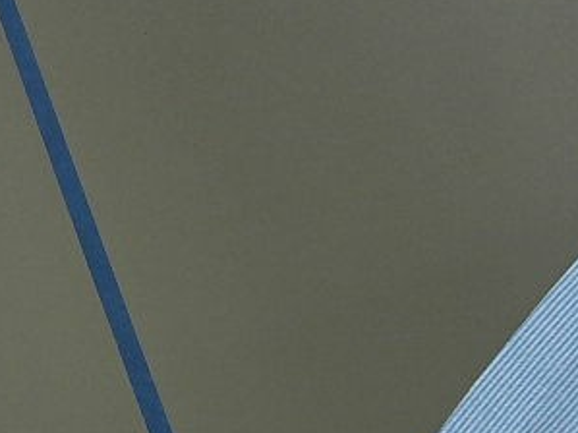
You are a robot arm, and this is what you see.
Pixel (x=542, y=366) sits 389 millimeters from the camera.
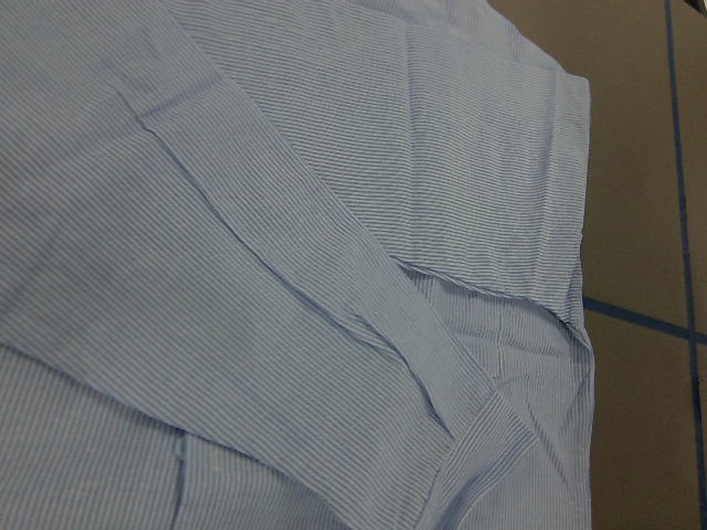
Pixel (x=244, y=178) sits 281 millimeters from the camera.
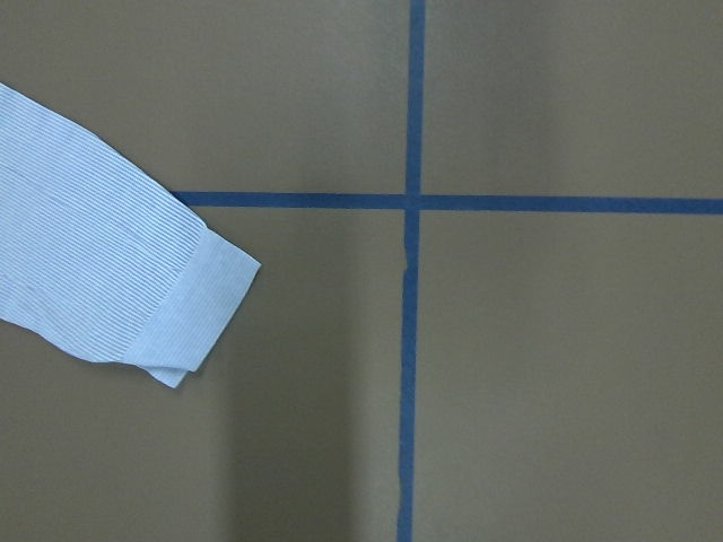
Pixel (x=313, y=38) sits 348 millimeters from the camera.
